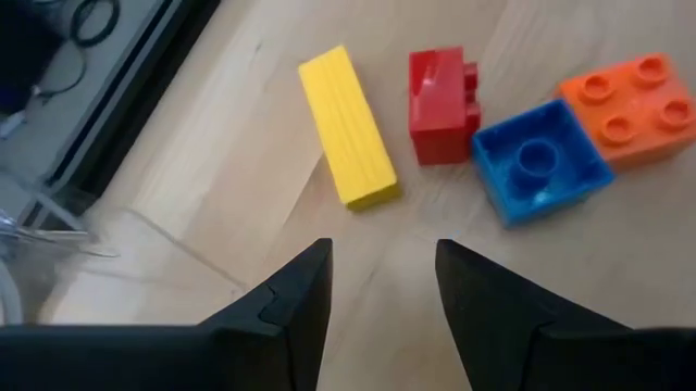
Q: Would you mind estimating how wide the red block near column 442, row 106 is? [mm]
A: In reality, the red block near column 442, row 106 is 22 mm wide.
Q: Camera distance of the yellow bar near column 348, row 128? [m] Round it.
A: The yellow bar near column 348, row 128 lies at roughly 0.14 m from the camera.
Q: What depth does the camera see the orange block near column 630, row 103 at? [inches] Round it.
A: Seen from the camera, the orange block near column 630, row 103 lies at a depth of 4 in.
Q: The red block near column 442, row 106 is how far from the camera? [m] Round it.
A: In this image, the depth of the red block near column 442, row 106 is roughly 0.11 m.
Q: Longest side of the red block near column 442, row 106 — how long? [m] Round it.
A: End to end, the red block near column 442, row 106 spans about 0.04 m.
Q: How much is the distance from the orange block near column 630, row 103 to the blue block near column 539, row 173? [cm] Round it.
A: The real-world distance between the orange block near column 630, row 103 and the blue block near column 539, row 173 is approximately 3 cm.
